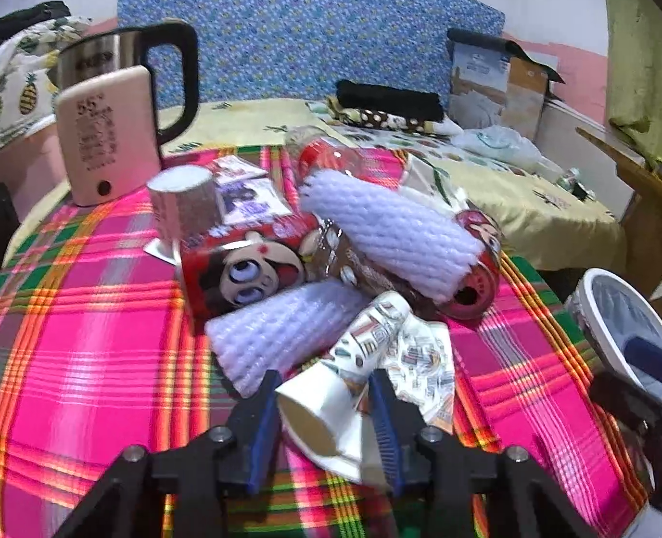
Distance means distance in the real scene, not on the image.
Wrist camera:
The vector from the point at [386, 145] to the point at [104, 202] has a length of 730mm.
The real-world distance between the point at [112, 150] and the point at [75, 264] is approximately 149mm.
From the viewpoint of this photo, the point at [537, 400] is 139mm away.
From the viewpoint of this photo, the point at [386, 145] is 798mm away.
The point at [104, 202] appears at a camera distance of 273mm.
The point at [100, 382] lies at a distance from the point at [418, 122] of about 1186mm.
The difference in camera distance, the point at [112, 150] minus the point at [100, 382], is 132mm.
Of the pair the point at [75, 264] and the point at [418, 122], the one farther out is the point at [418, 122].
